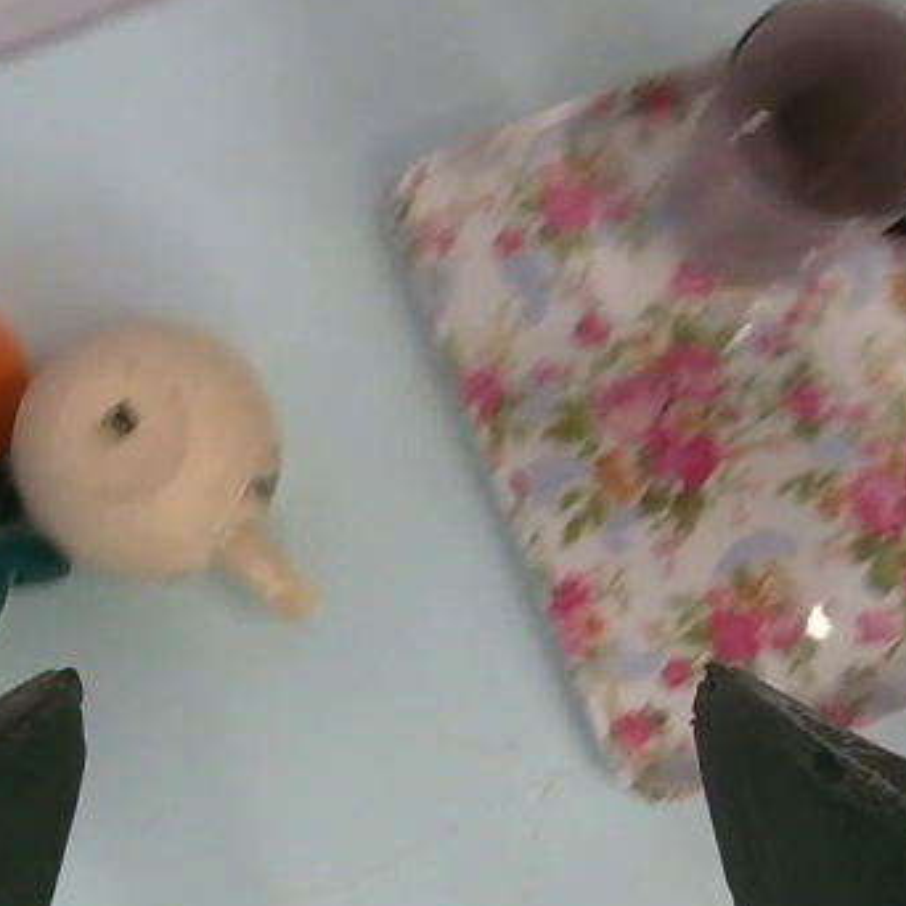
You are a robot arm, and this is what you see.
If something struck the cream teapot on its right as seen in the photo, would the cream teapot move toward the edge or the middle of the frame? The edge.
Does the cream teapot lie within pixel columns width / 2 to width? No.
